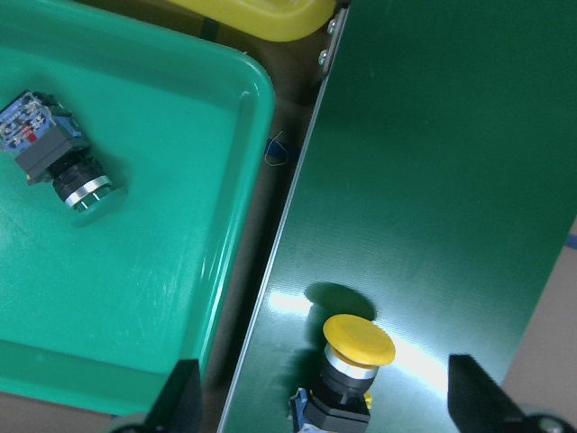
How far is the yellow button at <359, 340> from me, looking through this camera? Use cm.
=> around 21.6 cm
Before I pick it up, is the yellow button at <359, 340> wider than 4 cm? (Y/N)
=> N
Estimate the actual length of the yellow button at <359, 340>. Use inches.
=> around 1.6 in
